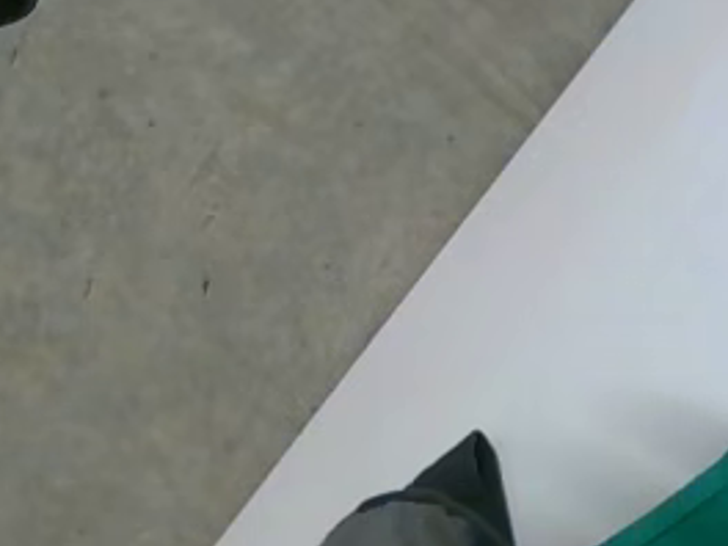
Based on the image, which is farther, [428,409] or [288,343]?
[288,343]

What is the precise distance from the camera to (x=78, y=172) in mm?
610

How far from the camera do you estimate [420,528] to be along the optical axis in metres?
0.302

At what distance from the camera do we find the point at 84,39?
1.981ft

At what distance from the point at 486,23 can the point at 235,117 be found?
0.542ft

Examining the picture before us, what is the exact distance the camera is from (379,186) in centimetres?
65.4

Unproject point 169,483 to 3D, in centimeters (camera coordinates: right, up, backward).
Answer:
(-11.3, -12.4, -64.1)

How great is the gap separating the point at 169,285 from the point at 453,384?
7.88 inches

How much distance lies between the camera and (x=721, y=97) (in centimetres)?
47.0

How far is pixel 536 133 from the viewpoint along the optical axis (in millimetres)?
666

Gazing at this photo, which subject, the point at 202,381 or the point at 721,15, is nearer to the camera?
the point at 721,15

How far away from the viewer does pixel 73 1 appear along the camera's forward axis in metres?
0.600

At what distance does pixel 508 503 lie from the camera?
0.394m

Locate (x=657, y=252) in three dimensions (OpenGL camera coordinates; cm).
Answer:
(11.7, 0.8, -42.6)

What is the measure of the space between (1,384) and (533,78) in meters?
0.363

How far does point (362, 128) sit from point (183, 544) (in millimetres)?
269

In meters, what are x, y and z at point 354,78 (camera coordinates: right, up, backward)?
(-0.005, 0.116, -0.644)

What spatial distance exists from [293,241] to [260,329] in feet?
0.183

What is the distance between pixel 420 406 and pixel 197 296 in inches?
6.81

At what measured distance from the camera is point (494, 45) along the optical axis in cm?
66.3
